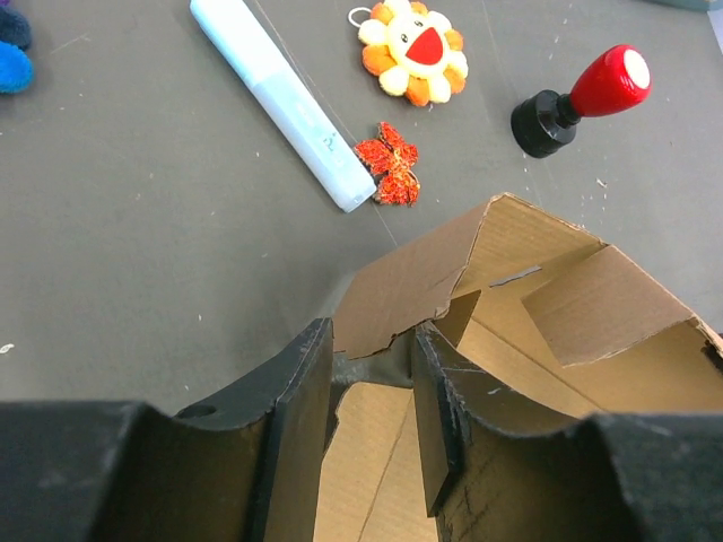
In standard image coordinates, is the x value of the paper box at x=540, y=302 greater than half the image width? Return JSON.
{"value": "yes"}

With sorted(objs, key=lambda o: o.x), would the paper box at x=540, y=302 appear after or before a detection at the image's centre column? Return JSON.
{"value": "after"}

